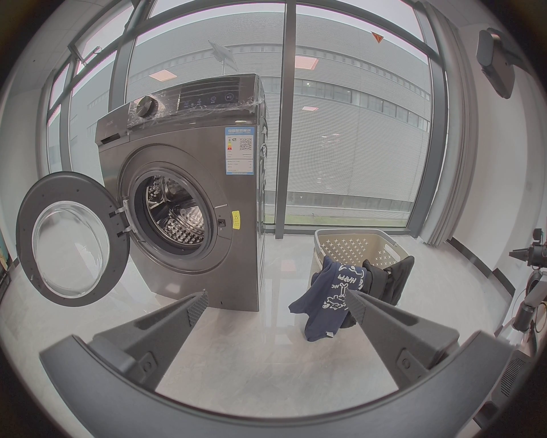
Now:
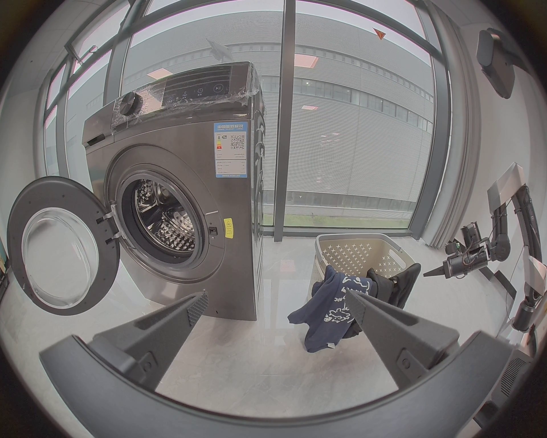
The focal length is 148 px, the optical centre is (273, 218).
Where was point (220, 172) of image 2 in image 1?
[230, 170]
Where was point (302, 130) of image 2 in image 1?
[303, 131]
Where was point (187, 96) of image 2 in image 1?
[202, 103]
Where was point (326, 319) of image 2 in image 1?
[324, 306]
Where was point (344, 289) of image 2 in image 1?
[340, 276]
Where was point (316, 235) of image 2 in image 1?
[315, 230]
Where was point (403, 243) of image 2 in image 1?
[400, 241]
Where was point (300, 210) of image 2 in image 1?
[301, 210]
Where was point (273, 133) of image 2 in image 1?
[274, 134]
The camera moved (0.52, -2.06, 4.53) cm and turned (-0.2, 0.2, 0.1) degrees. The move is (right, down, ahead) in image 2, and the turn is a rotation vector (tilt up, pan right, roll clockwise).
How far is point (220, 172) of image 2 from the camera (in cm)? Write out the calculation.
In image 1: (230, 170)
Lens distortion: small
Corrected for the turn = (230, 170) rotated by (0.2, -0.2, -0.1) degrees = (229, 169)
Parallax in x = 229 − 220 = 9 px, too small to triangulate
Depth by eye ≈ 28.6 cm
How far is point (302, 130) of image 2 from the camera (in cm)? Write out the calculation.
In image 1: (303, 131)
Lens distortion: too large to triangulate
Depth by eye ≈ 91.3 cm
